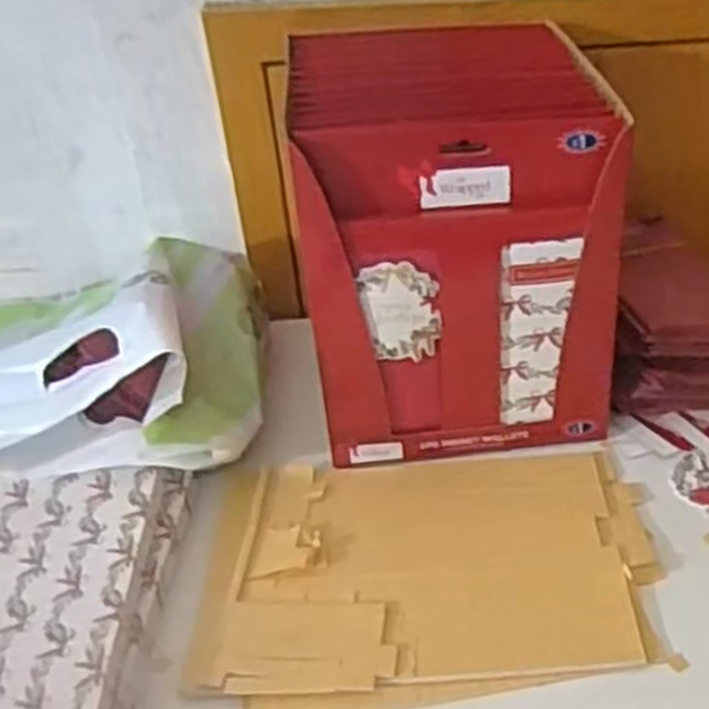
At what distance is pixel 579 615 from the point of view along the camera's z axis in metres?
0.544

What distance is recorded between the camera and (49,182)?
2.810ft

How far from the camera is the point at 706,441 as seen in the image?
0.670 m

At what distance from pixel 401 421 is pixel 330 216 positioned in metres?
0.157

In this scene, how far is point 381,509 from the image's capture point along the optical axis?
64.2cm

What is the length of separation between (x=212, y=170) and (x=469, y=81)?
274 mm

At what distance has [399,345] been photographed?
0.632 metres

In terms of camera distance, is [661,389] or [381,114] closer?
[381,114]

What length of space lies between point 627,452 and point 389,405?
178 millimetres

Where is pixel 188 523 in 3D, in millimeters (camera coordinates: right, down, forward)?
(-107, 114, 653)

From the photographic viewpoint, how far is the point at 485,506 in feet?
2.090

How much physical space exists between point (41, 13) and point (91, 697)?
0.528 metres

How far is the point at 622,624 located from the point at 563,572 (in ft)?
0.177

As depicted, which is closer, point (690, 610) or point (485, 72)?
point (690, 610)

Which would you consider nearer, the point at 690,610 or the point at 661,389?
the point at 690,610

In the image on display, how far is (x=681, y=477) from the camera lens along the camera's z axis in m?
0.640

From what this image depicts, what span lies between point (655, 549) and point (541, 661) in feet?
0.387

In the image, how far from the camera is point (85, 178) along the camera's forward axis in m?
0.857

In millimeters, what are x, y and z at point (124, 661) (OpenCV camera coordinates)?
(-125, 172, 547)

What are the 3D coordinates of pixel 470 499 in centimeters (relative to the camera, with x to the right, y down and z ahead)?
(8.1, 10.0, 64.6)

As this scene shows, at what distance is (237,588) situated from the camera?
591 millimetres
